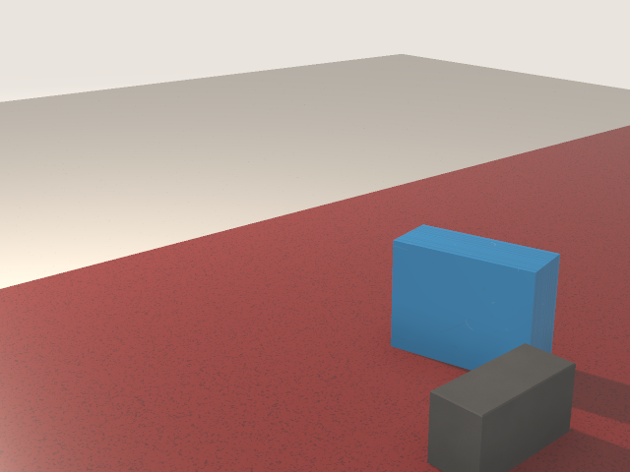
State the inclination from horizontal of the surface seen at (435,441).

around 90°

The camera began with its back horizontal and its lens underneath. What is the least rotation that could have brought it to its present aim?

around 71°

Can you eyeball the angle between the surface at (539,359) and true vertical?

around 90°

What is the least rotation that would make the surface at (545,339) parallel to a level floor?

around 90°

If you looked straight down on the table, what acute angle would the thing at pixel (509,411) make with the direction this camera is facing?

around 50°

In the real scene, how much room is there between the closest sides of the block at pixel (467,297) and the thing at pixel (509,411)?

around 0.031 metres

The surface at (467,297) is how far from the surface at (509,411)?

around 0.128 metres

